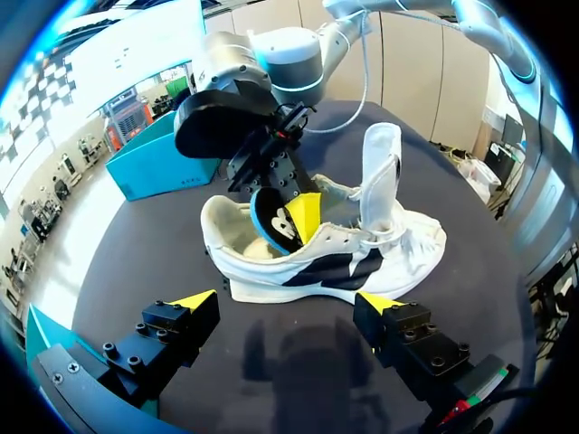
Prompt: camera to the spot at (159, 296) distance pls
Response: Around 225 mm.

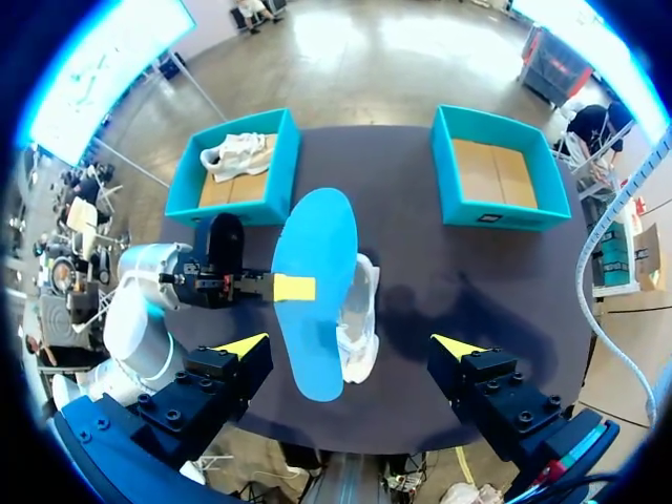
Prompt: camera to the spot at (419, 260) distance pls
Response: Around 522 mm.

